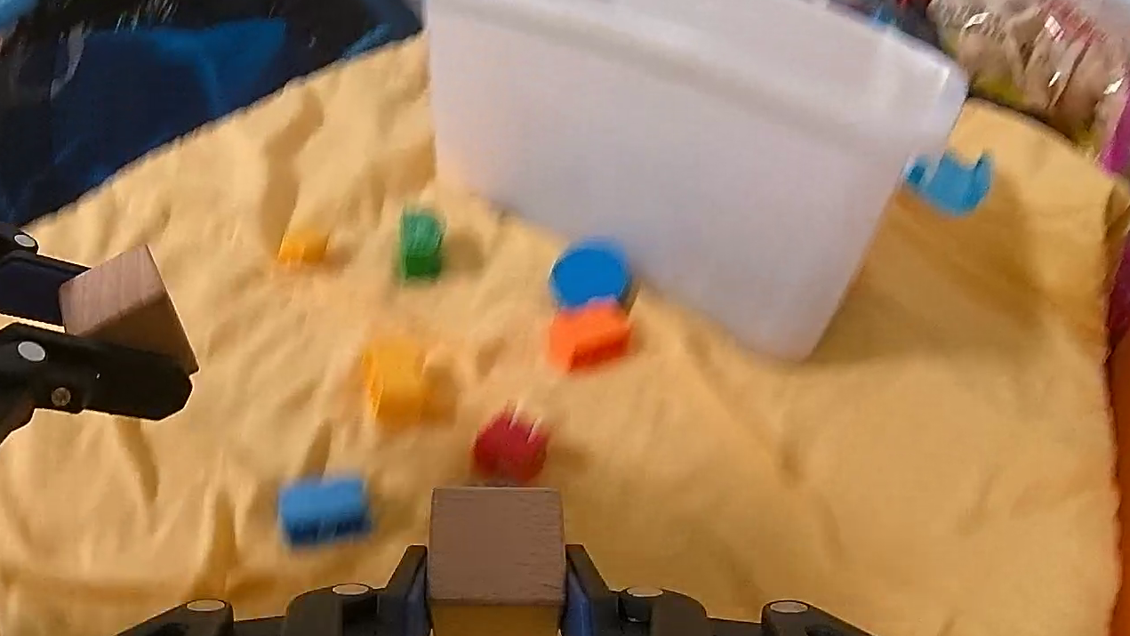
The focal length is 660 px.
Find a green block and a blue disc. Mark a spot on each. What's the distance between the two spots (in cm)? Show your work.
Green block: at (420, 229), depth: about 32.2 cm
Blue disc: at (593, 269), depth: about 31.3 cm
Offset in the image plane: about 8.7 cm
Depth offset = 32.2 - 31.3 = 0.9 cm
Straight-line distance = sqrt(offset in the image plane^2 + depth offset^2) = sqrt(8.7^2 + 0.9^2) = 8.7 cm
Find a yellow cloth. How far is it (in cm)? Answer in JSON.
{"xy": [919, 479], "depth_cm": 25.4}
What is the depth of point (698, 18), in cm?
35.1
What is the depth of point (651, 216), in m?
0.293
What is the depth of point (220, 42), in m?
0.599
